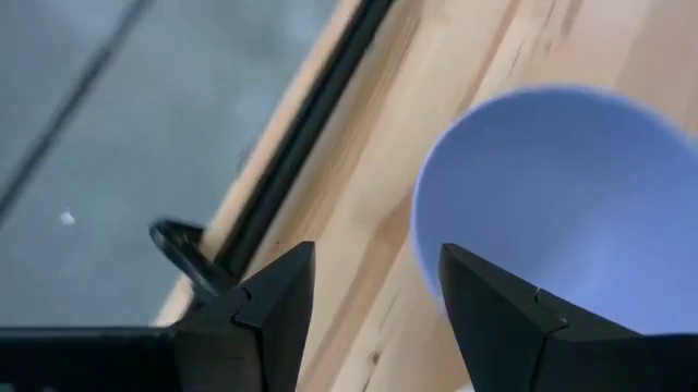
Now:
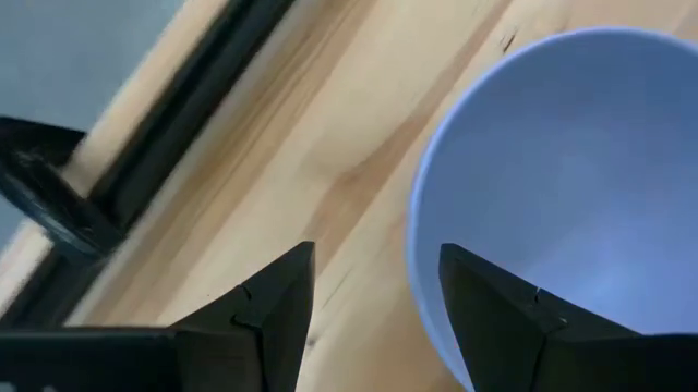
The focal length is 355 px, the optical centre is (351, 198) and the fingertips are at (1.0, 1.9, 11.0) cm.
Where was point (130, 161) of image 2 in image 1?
[237, 234]
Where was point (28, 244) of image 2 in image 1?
[181, 296]
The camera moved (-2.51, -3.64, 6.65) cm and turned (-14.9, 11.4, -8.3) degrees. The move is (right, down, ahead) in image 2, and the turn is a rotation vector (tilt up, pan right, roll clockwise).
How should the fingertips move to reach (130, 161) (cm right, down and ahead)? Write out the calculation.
Same point in image 1: (237, 234)
Lens distortion: small
Without the rotation = (237, 234) rotated by (14.9, -11.4, 8.3) degrees = (153, 116)
Shift in y = 116 - 161 = -45 px
Pixels from centre = 116 - 198 = -82 px
Depth = (focal length * move down - pixels from centre * move ahead) / shift = (355 * (-3.64) - (-82) * 6.65) / (-45) = (-1292.2 - (-545.3)) / (-45) = -746.9 / (-45) = 16.6 cm
Right of the camera: about -10.5 cm
Down from the camera: about -1.8 cm
From the fingertips = (right, down, depth) - fingertips = (-10.5, -1.8, 16.6) - (1.0, 1.9, 11.0) = (-11.5, -3.7, 5.6) cm
Between the fingers? no
